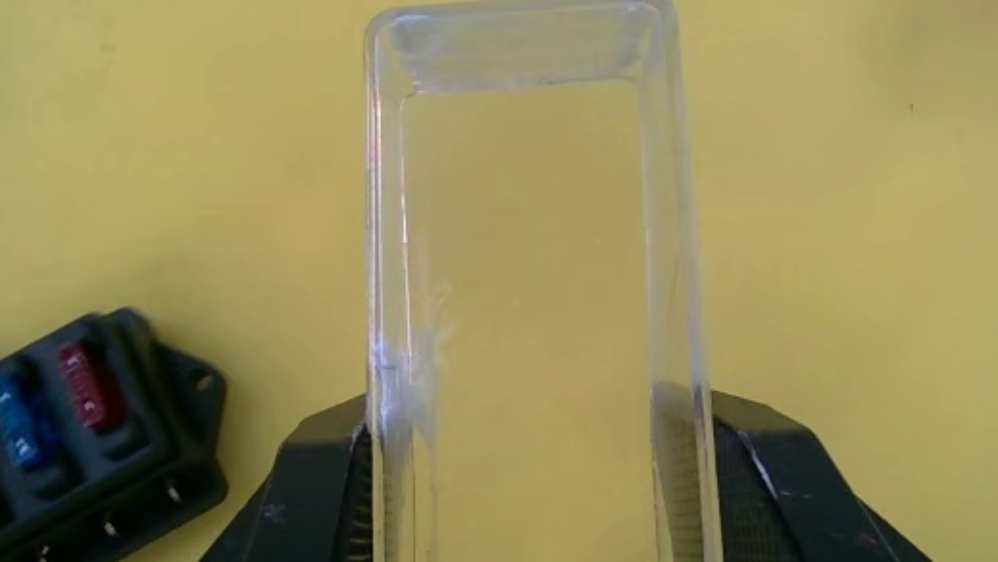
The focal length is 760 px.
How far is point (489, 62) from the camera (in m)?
0.104
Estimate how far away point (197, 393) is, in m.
0.158
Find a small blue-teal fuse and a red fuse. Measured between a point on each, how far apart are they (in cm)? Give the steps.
Small blue-teal fuse: pixel (27, 447), depth ~ 14.4 cm
Red fuse: pixel (93, 387), depth ~ 14.6 cm
Offset across the image ~ 1.6 cm
Depth offset = 14.6 - 14.4 = 0.2 cm
Total distance = sqrt(offset across the image**2 + depth offset**2) = sqrt(1.6**2 + 0.2**2) = 1.6 cm
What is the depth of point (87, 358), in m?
0.149
